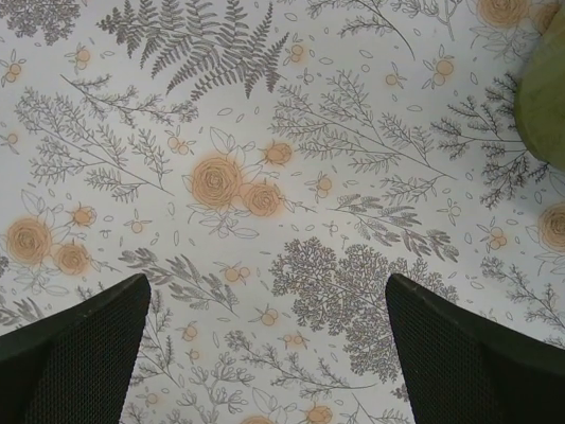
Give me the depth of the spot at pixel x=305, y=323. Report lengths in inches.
13.5 in
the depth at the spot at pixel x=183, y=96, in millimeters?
343 mm
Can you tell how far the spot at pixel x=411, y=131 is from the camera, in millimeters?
337 mm
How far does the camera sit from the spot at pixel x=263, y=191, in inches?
13.5 in
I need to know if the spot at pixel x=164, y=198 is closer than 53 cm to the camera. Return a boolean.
true
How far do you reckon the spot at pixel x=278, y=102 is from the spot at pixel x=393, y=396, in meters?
0.260 m
